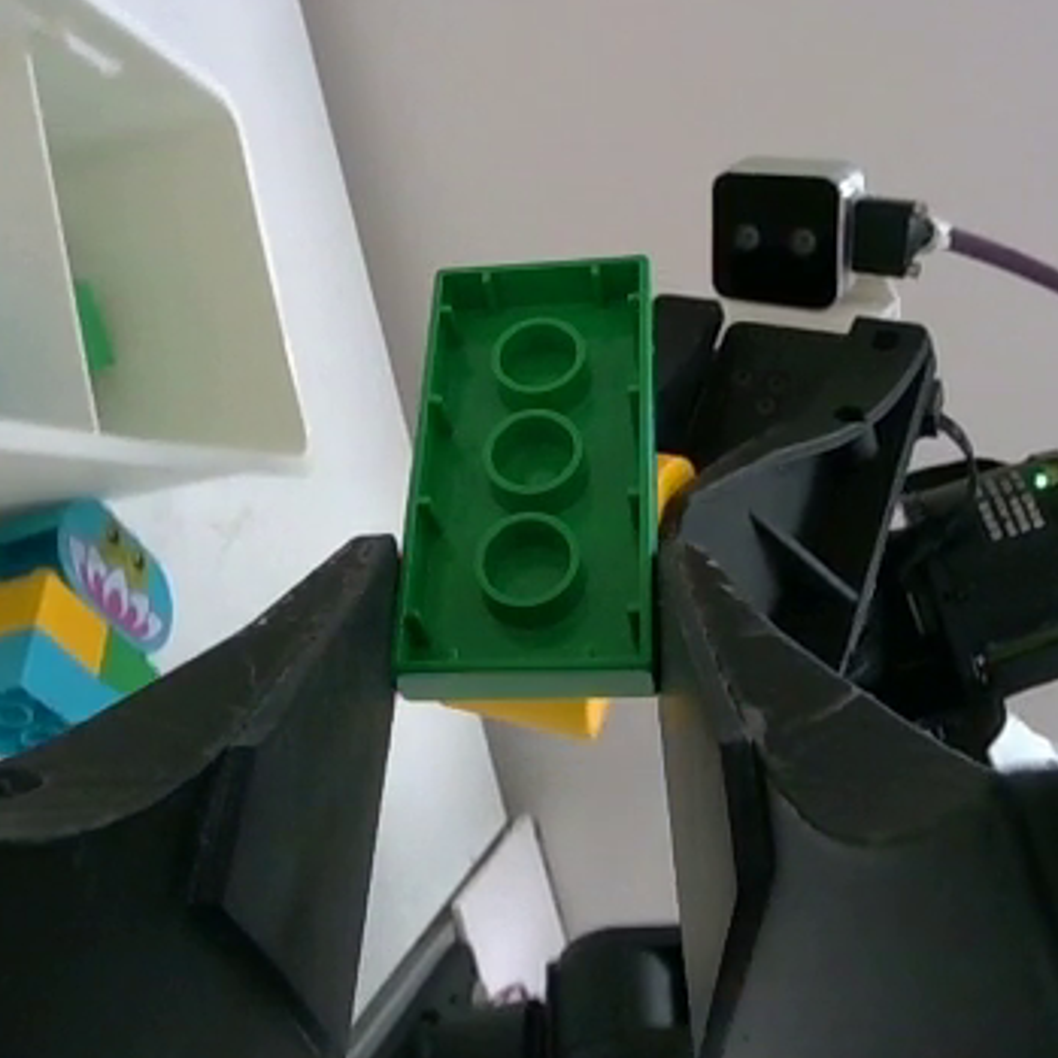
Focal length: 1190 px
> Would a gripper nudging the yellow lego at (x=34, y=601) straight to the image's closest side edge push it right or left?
left
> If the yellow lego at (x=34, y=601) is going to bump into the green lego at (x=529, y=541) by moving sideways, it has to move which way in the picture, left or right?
right
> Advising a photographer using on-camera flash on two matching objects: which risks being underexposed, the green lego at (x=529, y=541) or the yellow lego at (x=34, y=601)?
the yellow lego
